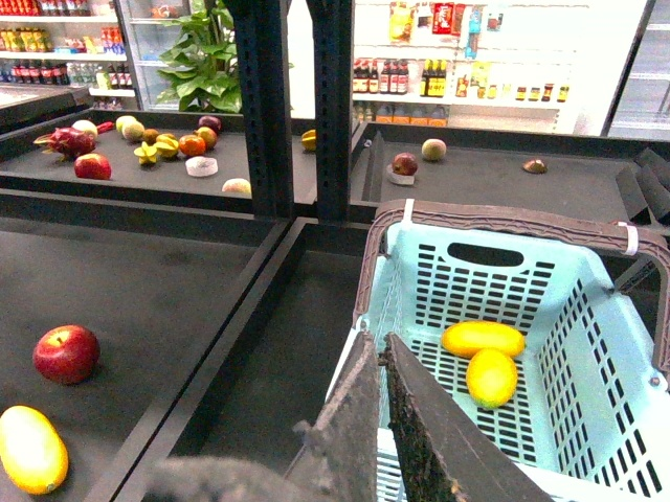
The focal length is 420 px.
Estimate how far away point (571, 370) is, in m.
0.514
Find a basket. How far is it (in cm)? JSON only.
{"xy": [584, 417], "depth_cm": 45.4}
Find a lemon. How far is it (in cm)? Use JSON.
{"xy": [492, 377], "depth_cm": 53.7}
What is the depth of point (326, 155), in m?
0.844
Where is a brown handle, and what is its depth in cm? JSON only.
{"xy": [608, 237], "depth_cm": 37.9}
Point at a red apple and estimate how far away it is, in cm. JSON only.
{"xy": [66, 355], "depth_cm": 58.1}
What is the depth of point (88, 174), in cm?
120.9
